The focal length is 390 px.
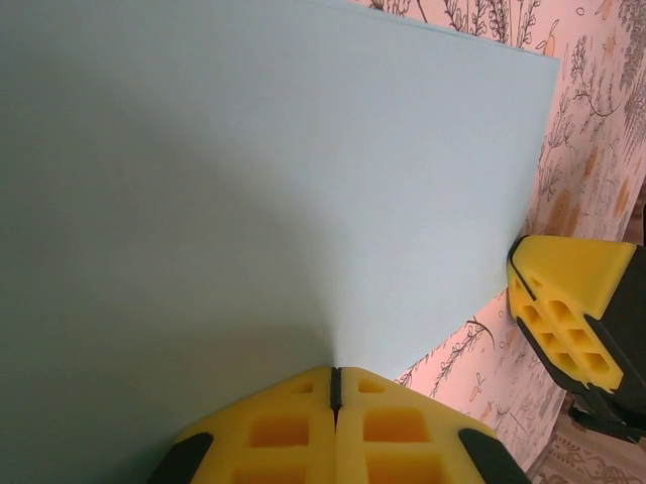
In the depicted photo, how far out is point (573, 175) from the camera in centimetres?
21.5

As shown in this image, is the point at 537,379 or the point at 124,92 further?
the point at 537,379

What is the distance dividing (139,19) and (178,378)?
0.052 metres

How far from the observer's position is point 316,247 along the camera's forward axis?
7.9 cm

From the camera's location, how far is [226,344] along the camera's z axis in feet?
0.226

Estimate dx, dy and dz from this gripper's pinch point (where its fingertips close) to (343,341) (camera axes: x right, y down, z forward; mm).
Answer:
(2, -10, 2)

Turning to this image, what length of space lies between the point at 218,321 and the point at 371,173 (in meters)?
0.044

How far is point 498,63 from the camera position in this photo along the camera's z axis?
11.3 centimetres

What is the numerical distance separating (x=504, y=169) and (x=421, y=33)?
0.072m

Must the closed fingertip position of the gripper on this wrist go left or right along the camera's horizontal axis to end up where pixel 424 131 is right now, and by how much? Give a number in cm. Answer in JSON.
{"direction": "right", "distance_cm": 2.2}

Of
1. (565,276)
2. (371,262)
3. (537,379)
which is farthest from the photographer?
(537,379)

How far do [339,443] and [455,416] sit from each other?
0.021 metres

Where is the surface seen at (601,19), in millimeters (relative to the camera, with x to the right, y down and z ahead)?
(121, -98, 172)

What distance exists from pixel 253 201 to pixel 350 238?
28 mm

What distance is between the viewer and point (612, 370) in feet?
0.477

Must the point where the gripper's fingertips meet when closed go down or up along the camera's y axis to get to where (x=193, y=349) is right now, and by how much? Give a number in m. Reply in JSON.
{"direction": "up", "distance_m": 0.017}

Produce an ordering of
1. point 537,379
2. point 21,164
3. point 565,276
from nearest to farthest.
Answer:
point 21,164
point 565,276
point 537,379

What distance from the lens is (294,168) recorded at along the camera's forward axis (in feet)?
0.227

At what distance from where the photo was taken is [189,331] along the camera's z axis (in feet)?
0.206

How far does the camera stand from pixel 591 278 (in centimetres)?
14.6

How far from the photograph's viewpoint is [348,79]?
0.237 feet

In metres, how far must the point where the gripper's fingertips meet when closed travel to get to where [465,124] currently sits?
0.078

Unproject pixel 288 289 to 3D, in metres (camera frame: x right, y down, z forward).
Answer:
(-0.007, 0.009, 0.076)

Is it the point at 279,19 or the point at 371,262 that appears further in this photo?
the point at 371,262

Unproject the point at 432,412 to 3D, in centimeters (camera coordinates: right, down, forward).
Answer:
(1.9, 3.0, 6.9)

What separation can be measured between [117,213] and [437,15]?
78 millimetres

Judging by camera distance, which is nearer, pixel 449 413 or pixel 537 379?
pixel 449 413
